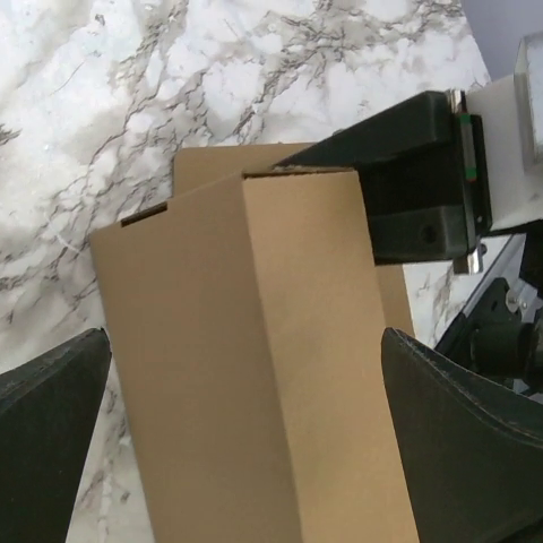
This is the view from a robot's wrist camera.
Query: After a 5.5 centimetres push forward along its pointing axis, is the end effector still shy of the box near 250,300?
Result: No.
